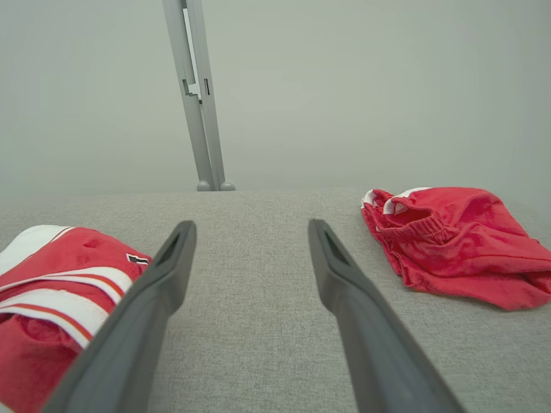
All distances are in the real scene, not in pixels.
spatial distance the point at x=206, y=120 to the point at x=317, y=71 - 10.8 in
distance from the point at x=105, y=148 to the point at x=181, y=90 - 11.0 in
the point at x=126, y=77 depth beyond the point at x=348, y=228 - 10.9 in
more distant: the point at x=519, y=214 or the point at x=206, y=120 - the point at x=206, y=120
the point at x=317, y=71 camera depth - 24.2 in
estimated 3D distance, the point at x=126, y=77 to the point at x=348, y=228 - 24.2 in
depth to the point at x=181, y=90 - 25.5 in
